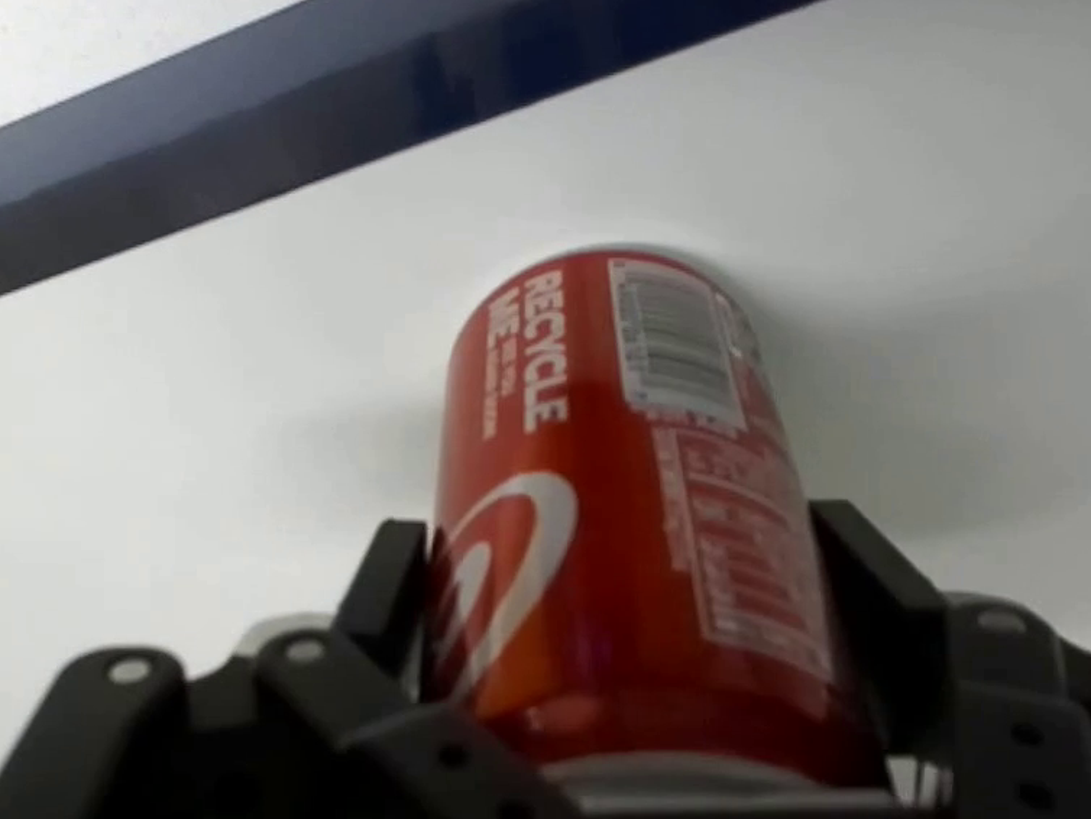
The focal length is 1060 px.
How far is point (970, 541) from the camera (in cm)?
23.3
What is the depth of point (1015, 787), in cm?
8.5
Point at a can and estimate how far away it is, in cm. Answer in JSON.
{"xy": [630, 518], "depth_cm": 13.3}
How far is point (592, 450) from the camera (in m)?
0.143
